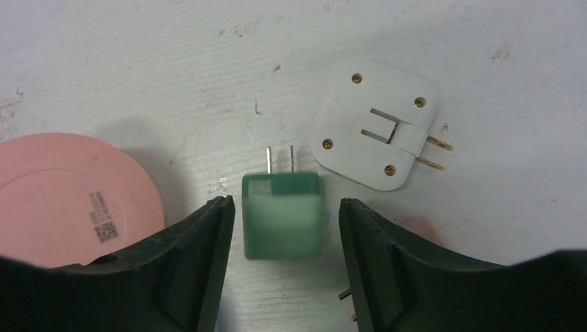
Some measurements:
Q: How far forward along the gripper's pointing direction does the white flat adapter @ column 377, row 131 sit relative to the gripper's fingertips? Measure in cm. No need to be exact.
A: 4cm.
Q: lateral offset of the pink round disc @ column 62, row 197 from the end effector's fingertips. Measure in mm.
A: Left by 114mm.
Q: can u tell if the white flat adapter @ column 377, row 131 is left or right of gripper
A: Right.
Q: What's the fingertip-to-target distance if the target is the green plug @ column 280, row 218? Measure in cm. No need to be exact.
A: 1cm.
